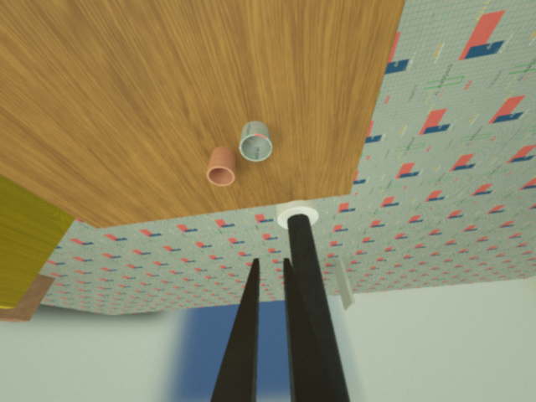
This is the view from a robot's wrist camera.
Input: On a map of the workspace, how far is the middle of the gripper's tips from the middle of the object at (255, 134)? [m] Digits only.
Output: 0.05
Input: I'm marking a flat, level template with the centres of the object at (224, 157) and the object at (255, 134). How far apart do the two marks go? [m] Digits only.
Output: 0.06
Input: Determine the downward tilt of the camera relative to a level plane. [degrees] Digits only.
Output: 38
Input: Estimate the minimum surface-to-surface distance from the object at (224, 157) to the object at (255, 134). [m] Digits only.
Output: 0.02
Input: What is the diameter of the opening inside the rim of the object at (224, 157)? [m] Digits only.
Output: 0.03
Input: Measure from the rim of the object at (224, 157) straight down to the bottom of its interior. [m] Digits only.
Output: 0.04
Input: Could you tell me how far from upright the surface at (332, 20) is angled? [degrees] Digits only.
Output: 90
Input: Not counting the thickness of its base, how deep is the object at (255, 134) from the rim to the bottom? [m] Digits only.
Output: 0.03
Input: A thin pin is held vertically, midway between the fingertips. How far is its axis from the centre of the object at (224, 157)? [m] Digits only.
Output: 0.10
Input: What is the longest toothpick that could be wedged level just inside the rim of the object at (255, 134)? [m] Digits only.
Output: 0.04
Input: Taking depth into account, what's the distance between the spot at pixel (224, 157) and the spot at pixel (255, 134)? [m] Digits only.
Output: 0.06
